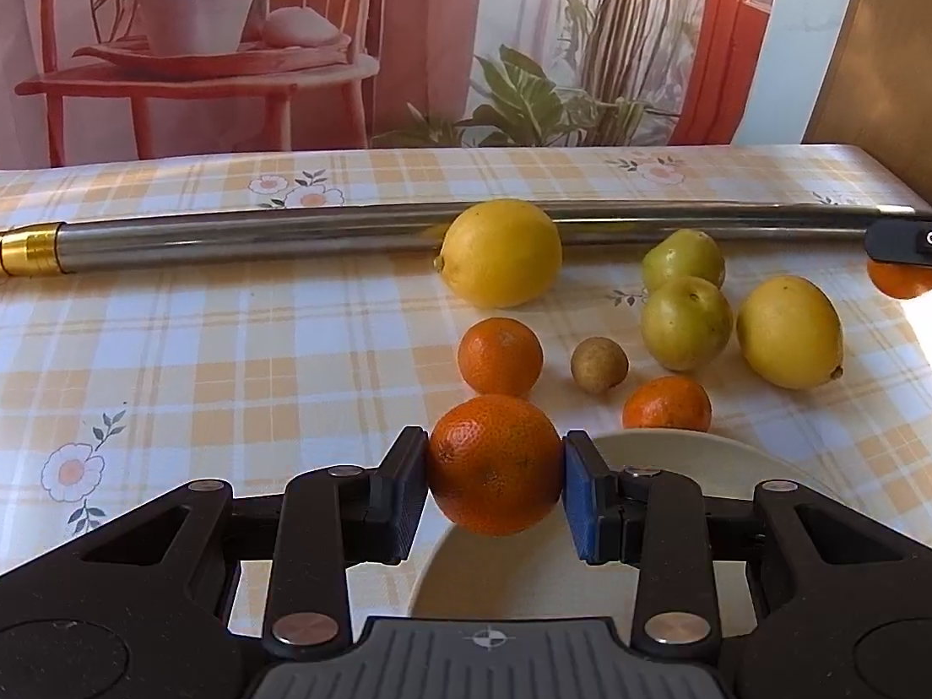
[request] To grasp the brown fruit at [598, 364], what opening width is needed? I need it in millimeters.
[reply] 27 millimeters
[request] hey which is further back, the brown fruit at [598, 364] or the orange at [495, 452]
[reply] The brown fruit
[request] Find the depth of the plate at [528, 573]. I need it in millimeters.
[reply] 214 millimeters
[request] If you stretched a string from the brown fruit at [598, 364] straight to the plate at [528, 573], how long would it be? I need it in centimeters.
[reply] 10.6 centimeters
